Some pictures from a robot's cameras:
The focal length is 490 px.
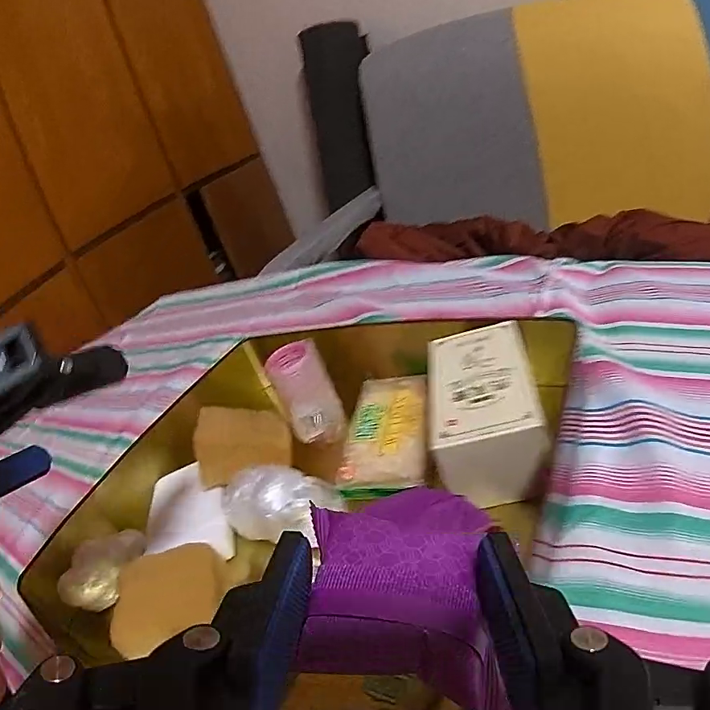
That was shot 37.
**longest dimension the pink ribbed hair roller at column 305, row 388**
The longest visible dimension of the pink ribbed hair roller at column 305, row 388 is 7.1 cm.

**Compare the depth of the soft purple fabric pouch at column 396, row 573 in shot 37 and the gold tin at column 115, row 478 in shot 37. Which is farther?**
Measured from the camera, the farther of the soft purple fabric pouch at column 396, row 573 in shot 37 and the gold tin at column 115, row 478 in shot 37 is the gold tin.

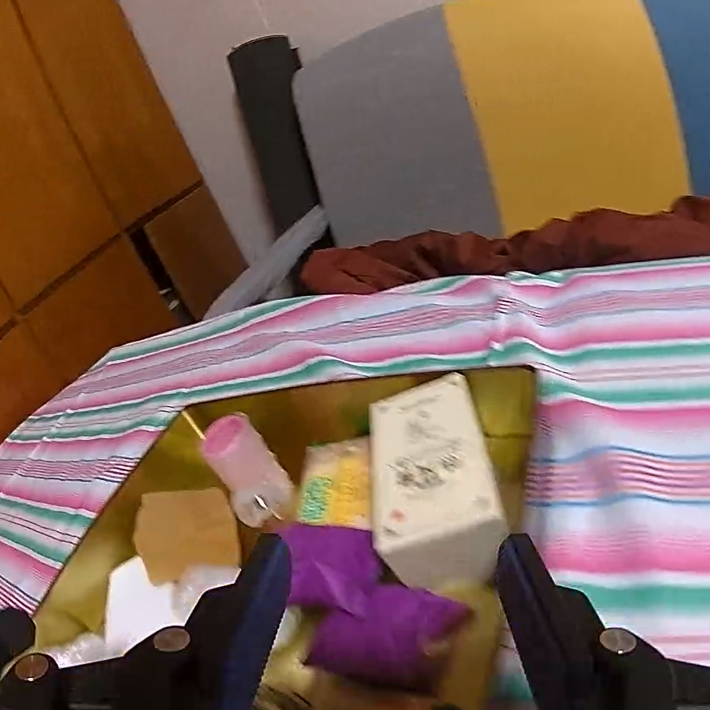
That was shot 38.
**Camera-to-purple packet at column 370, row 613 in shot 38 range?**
In camera coordinates, the purple packet at column 370, row 613 in shot 38 has a depth of 18.9 cm.

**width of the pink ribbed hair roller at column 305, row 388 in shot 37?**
The pink ribbed hair roller at column 305, row 388 in shot 37 is approximately 3.7 cm in width.

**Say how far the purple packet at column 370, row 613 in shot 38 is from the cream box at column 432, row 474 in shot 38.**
A straight line from the purple packet at column 370, row 613 in shot 38 to the cream box at column 432, row 474 in shot 38 would be 6.5 cm long.

